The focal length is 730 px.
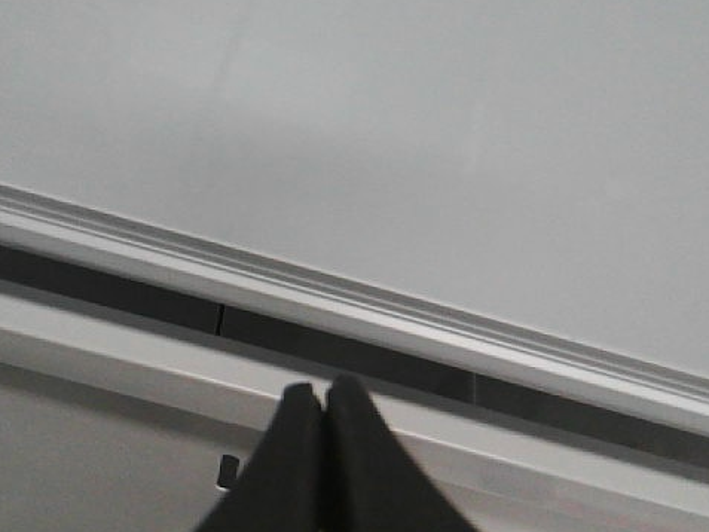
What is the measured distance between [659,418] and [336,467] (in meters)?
0.18

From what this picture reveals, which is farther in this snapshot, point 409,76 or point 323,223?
point 323,223

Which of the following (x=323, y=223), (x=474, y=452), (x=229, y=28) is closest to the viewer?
(x=229, y=28)

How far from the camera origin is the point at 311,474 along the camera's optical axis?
8.5cm

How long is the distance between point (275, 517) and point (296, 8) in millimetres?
129

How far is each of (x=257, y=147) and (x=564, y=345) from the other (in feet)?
0.35

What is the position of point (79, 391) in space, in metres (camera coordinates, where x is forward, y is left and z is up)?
(0.285, 0.108, -0.049)

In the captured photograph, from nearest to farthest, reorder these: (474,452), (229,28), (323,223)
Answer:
(229,28)
(323,223)
(474,452)

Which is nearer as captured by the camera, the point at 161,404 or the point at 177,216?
the point at 177,216

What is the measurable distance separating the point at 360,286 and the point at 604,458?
0.374 ft

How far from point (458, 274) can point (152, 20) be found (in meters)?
0.11

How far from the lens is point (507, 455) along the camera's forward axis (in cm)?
26.6

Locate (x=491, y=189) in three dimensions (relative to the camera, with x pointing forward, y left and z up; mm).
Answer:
(199, -37, 21)

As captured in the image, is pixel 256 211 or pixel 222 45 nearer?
pixel 222 45

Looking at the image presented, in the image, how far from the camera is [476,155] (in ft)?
0.63

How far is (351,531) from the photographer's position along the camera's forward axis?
0.07 metres

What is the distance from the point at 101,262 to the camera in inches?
9.01

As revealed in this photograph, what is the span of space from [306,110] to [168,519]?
0.23 m

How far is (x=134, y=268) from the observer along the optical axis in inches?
8.99

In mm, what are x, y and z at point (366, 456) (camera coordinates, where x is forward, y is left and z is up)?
(89, -1, -23)

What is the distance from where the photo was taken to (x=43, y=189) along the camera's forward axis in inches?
8.51

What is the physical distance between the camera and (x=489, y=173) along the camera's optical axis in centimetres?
19.5

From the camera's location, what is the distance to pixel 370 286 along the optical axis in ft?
0.72
